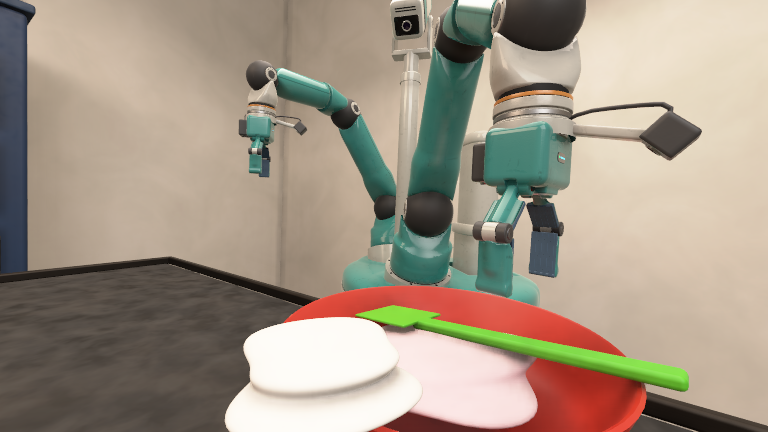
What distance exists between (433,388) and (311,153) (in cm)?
220.6

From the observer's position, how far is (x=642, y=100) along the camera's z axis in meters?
1.24

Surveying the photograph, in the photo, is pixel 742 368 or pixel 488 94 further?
pixel 488 94

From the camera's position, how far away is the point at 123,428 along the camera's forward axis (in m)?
0.27

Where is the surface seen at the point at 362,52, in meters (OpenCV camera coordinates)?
(-0.139, -1.054, 2.011)

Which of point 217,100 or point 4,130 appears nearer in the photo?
point 4,130

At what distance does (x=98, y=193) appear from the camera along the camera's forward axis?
1.55 m

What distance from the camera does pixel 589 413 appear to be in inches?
10.17

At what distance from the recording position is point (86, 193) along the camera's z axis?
1515mm

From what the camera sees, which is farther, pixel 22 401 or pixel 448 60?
pixel 448 60

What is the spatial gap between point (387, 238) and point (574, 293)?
3.142 feet

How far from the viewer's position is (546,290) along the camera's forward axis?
4.694 ft

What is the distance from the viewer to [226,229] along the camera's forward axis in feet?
6.91

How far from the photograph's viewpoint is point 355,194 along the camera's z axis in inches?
80.82

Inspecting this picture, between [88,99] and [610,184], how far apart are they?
2411 mm

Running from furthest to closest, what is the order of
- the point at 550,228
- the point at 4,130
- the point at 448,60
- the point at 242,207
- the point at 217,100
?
1. the point at 242,207
2. the point at 217,100
3. the point at 4,130
4. the point at 448,60
5. the point at 550,228

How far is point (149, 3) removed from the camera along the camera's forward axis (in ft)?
5.51

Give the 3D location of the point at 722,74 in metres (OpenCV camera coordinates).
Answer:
(1.207, -0.505, 1.112)

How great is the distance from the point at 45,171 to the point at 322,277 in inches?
59.16

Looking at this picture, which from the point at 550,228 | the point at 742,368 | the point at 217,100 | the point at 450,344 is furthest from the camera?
the point at 217,100

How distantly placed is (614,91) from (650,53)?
0.17m

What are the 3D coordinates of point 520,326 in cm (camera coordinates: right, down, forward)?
(16.5, 13.3, 37.6)

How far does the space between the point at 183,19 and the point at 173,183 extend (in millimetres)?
959
